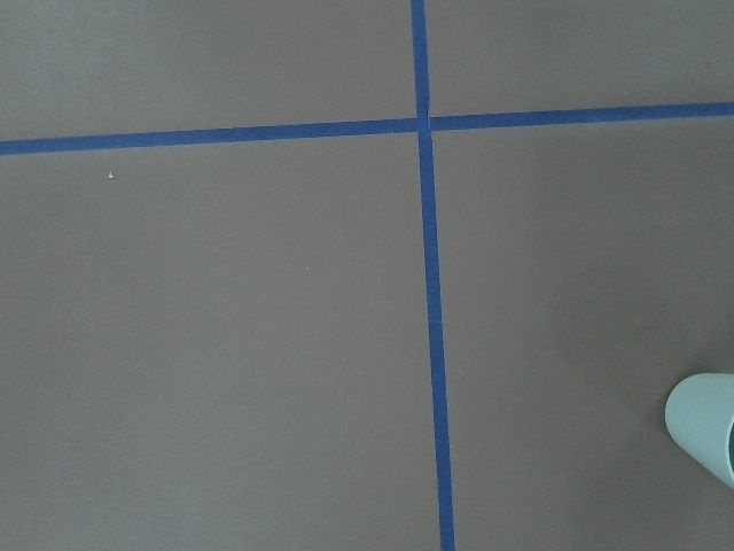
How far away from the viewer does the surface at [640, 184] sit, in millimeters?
380 millimeters
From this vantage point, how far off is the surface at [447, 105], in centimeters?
38.2 centimeters
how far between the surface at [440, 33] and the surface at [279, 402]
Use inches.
11.4 inches
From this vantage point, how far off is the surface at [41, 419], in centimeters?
38.5 centimeters
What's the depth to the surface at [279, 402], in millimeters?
383 millimeters
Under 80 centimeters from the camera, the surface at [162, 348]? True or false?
true
